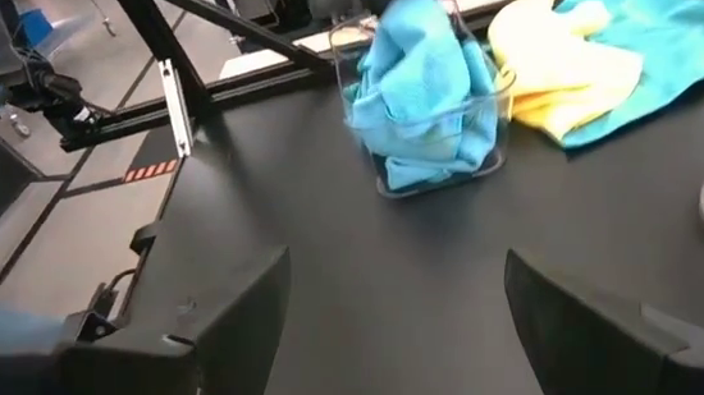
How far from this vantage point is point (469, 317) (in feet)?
1.120

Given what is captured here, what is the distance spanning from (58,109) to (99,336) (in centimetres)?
48.1

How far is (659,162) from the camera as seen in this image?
39.1 centimetres

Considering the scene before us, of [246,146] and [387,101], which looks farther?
[246,146]

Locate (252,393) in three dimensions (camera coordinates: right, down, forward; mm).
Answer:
(-19, 38, 81)

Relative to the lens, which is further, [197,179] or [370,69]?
[197,179]

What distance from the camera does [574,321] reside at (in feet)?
0.254

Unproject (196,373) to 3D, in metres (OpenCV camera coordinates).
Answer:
(-0.021, 0.024, 0.058)

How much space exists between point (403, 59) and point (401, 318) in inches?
9.58

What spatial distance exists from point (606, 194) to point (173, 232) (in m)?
0.485

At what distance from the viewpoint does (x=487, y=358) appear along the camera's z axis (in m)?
0.316

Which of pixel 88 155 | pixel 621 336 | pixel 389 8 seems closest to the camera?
pixel 621 336

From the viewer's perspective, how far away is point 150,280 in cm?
47.6

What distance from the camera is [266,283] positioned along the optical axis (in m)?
0.086

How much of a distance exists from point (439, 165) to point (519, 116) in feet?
0.430

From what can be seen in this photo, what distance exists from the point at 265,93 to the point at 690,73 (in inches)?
22.72

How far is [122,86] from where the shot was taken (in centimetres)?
305.9

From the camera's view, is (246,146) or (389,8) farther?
(246,146)

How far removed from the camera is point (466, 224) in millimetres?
407

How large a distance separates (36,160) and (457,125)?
10.294ft

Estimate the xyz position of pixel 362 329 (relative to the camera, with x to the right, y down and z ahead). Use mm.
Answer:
(10, 114, 362)

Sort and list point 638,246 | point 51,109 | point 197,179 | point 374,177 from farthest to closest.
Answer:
point 51,109 → point 197,179 → point 374,177 → point 638,246

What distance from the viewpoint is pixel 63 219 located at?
213.2 cm
